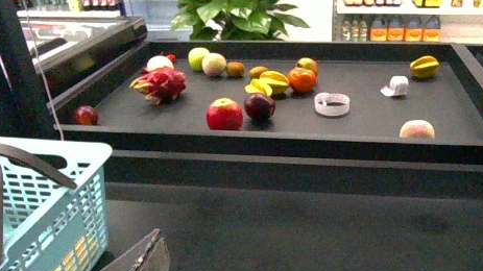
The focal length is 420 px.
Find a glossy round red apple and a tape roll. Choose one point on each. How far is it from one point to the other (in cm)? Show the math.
Glossy round red apple: pixel (259, 105), depth ≈ 108.4 cm
Tape roll: pixel (329, 104), depth ≈ 115.3 cm
Difference across the image ≈ 18.8 cm
Depth difference = 115.3 − 108.4 = 6.9 cm
Straight-line distance = √(difference across the image² + depth difference²) = √(18.8² + 6.9²) = 20.0 cm
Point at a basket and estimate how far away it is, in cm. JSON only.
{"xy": [32, 219], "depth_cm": 47.2}
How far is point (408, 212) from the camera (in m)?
0.773
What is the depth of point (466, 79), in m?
1.220
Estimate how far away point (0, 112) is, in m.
0.852
